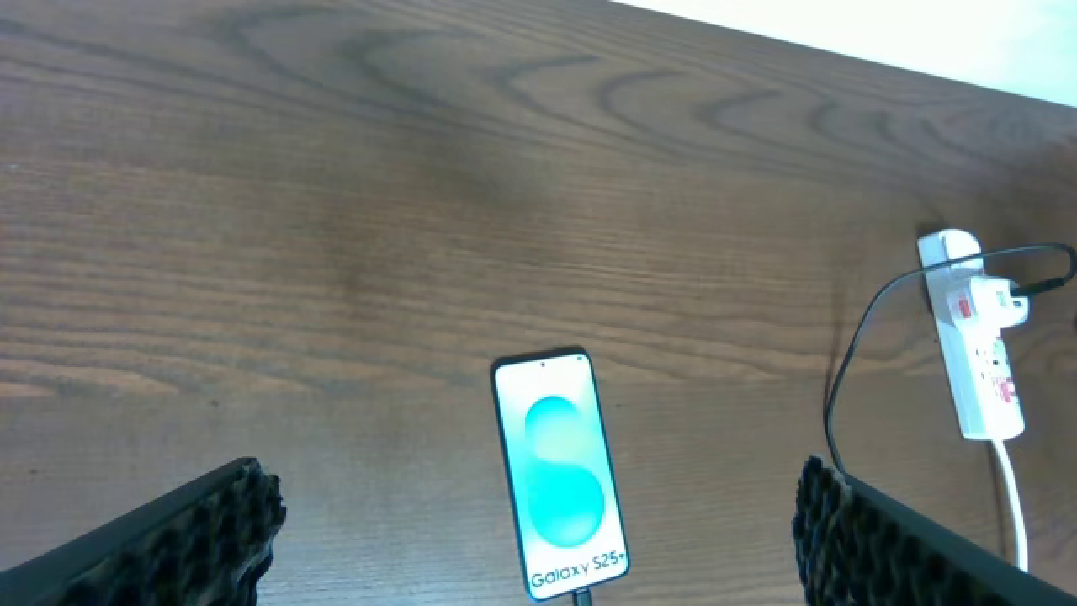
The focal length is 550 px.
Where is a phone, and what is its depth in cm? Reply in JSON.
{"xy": [559, 468], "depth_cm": 37.6}
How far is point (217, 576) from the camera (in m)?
0.08
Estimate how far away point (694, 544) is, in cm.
40.4
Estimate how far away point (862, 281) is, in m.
0.52
